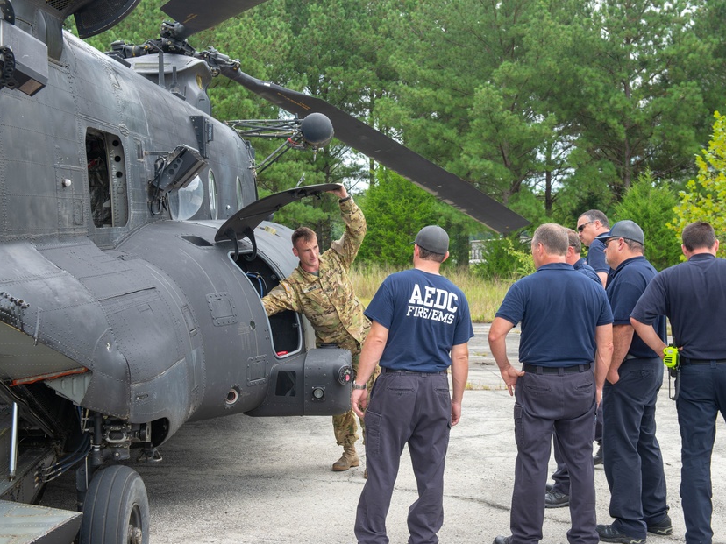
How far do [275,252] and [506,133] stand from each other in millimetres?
21740

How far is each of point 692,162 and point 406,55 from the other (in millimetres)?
10638

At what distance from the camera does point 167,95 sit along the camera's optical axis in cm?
634

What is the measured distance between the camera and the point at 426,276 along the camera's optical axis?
461 centimetres

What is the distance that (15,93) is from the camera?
4074mm

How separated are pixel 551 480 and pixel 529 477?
163cm

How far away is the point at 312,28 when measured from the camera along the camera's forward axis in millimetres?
30874

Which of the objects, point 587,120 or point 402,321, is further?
point 587,120

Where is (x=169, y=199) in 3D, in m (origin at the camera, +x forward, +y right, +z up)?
(5.84, -1.33, 0.50)

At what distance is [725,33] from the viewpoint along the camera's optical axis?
92.4 ft

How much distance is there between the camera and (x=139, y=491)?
4.11 metres

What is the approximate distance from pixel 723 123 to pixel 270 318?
1181cm

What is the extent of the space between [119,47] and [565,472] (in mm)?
5396

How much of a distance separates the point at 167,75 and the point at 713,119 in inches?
960

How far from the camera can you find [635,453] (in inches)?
190

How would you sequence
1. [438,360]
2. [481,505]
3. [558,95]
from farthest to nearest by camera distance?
1. [558,95]
2. [481,505]
3. [438,360]

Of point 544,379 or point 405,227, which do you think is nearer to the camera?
point 544,379

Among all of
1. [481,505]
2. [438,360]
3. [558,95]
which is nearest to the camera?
[438,360]

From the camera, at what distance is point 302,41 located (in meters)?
31.1

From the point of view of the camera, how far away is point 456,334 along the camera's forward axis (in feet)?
15.3

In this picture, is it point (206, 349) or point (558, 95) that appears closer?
point (206, 349)

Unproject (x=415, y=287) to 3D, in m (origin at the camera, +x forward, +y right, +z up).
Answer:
(4.55, 0.28, -0.08)

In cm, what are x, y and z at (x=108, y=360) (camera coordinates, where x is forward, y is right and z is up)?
(366, -109, -38)
